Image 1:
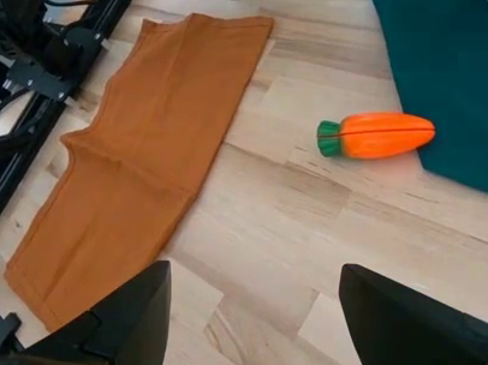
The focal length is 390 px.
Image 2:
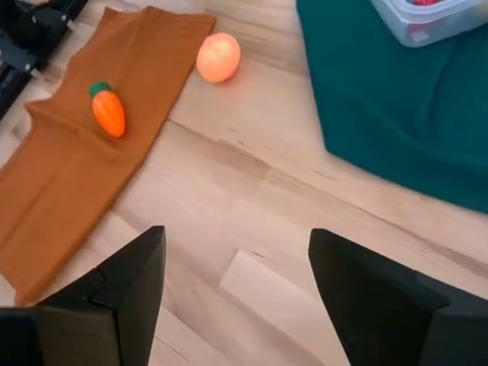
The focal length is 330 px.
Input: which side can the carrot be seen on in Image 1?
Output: right
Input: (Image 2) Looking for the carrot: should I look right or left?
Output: left
